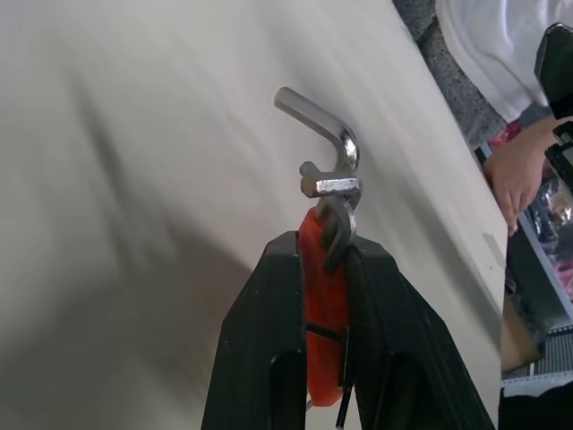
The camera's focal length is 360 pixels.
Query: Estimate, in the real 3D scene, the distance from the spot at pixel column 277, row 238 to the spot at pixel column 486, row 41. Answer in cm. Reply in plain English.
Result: It's about 75.1 cm.
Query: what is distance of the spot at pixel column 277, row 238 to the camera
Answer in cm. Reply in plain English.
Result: It's 9.1 cm away.
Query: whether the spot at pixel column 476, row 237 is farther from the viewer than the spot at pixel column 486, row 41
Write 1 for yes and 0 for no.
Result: 0
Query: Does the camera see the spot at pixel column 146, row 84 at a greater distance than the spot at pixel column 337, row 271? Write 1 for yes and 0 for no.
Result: 1
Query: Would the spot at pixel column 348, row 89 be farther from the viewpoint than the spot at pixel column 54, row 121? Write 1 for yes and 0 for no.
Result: 1
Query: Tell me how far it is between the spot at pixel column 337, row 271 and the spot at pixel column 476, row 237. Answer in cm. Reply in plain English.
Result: Roughly 35.5 cm in a straight line.
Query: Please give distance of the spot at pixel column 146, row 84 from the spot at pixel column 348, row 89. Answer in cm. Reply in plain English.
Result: Somewhere around 18.0 cm.
